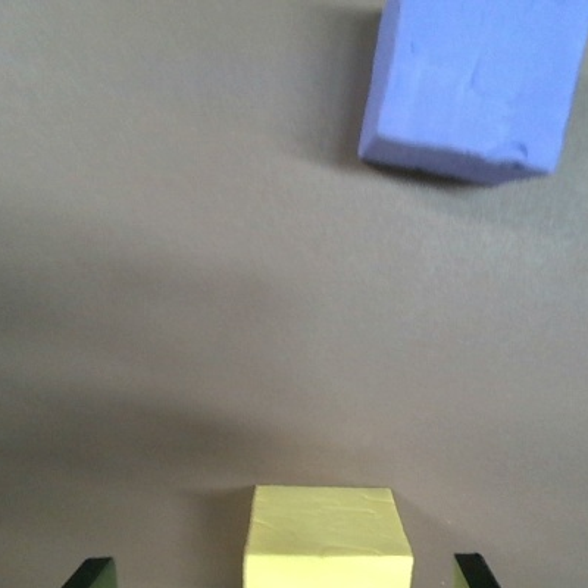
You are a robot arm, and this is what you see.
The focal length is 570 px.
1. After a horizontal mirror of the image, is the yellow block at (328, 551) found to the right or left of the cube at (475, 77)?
right
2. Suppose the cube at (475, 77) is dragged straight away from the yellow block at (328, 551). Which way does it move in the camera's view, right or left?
right
